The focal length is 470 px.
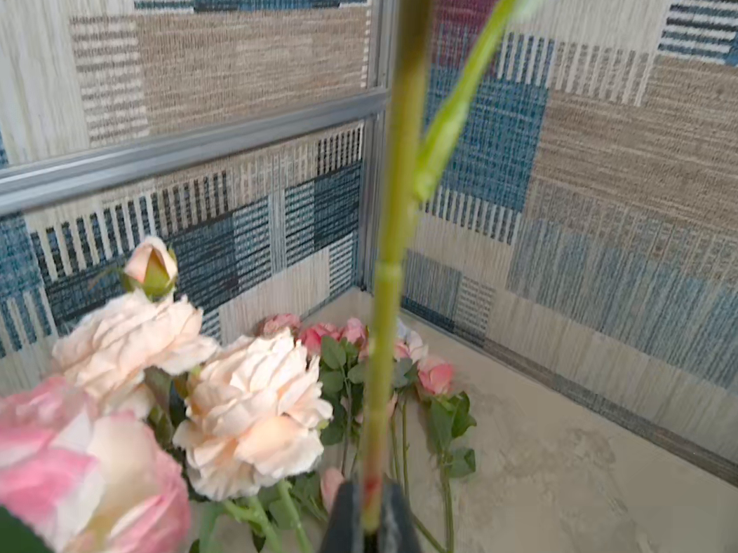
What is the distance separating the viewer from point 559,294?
78.1 cm

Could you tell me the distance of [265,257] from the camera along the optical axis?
78.6 centimetres

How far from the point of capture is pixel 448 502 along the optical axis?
0.625 metres

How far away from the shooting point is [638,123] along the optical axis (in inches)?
23.86

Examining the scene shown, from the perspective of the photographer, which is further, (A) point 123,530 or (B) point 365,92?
(B) point 365,92

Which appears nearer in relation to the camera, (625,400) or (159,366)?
(159,366)

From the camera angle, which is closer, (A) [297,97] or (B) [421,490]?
(B) [421,490]

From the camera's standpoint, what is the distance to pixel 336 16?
2.295 feet

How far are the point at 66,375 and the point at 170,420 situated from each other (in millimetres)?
45

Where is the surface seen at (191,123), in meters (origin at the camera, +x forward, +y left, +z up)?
(0.580, 0.222, 0.180)

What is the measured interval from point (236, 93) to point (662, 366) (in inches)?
28.59

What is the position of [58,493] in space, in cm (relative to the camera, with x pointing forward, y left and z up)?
(9.3, 5.9, -3.8)

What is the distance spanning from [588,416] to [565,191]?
336mm

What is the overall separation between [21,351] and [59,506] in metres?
0.547

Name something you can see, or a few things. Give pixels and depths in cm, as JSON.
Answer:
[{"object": "rose stem", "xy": [404, 160], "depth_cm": 6.9}]

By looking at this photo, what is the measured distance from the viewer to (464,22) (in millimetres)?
694

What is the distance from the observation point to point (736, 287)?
2.026 ft

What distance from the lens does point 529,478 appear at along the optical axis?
2.173ft
